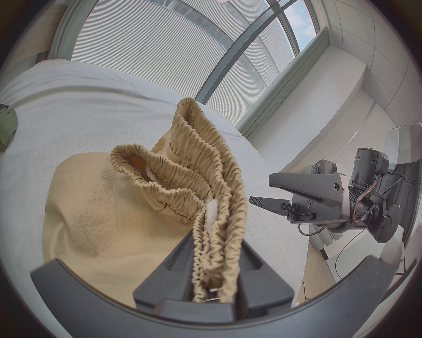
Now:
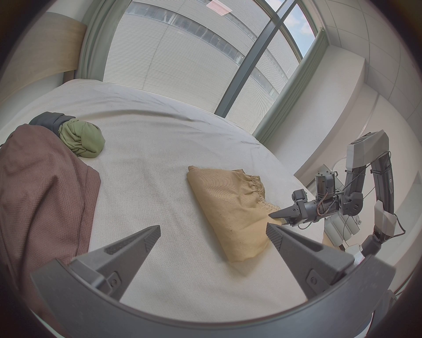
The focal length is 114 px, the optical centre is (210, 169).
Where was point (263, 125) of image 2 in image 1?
[248, 118]
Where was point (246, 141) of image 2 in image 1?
[223, 131]
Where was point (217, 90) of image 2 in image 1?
[198, 73]
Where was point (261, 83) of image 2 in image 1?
[249, 73]
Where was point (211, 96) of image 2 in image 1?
[190, 80]
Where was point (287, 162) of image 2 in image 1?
[271, 161]
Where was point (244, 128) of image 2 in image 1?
[227, 119]
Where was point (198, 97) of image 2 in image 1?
[175, 80]
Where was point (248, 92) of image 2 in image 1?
[233, 80]
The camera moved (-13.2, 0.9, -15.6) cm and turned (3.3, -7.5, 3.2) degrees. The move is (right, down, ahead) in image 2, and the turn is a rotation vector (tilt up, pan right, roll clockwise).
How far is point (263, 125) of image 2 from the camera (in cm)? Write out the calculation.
In image 1: (248, 118)
Lens distortion: too large to triangulate
Depth by eye: about 162.4 cm
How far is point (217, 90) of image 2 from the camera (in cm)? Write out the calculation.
In image 1: (198, 73)
Lens distortion: too large to triangulate
Depth by eye: about 120.9 cm
